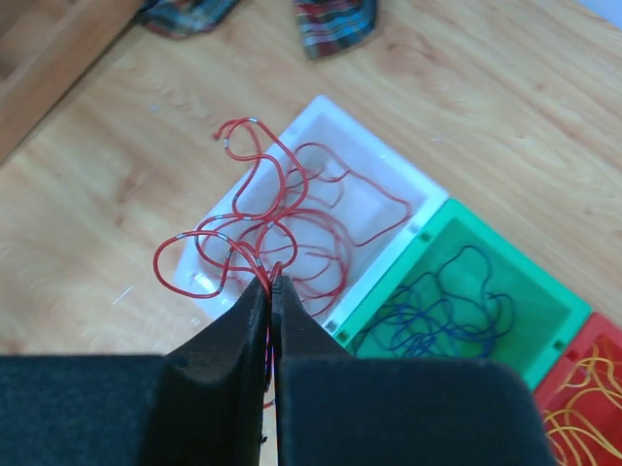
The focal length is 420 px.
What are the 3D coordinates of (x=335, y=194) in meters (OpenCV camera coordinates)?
(0.022, -0.034, 0.375)

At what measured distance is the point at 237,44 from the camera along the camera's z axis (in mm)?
401

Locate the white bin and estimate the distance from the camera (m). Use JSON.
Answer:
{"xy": [325, 112], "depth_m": 0.307}

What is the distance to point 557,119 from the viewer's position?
0.39 meters

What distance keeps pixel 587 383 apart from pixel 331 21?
38.6cm

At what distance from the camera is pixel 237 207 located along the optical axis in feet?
0.98

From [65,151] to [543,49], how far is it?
464 millimetres

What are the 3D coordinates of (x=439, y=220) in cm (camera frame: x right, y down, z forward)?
(8.9, -0.9, 29.5)

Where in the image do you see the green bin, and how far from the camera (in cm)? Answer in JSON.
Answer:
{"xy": [514, 254], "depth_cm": 29.2}

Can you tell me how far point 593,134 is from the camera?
1.285 ft

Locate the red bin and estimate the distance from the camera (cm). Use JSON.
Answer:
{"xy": [621, 340], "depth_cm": 28.2}

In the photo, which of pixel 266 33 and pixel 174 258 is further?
pixel 266 33

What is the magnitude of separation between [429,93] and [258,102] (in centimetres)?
16.1

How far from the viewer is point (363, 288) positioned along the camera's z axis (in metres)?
0.29

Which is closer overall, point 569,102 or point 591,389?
point 591,389

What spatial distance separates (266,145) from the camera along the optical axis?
1.264ft

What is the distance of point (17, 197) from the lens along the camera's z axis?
372 mm

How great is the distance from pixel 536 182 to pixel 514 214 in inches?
1.46

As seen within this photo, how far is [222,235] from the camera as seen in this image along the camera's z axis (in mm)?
298

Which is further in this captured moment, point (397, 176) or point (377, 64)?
point (377, 64)
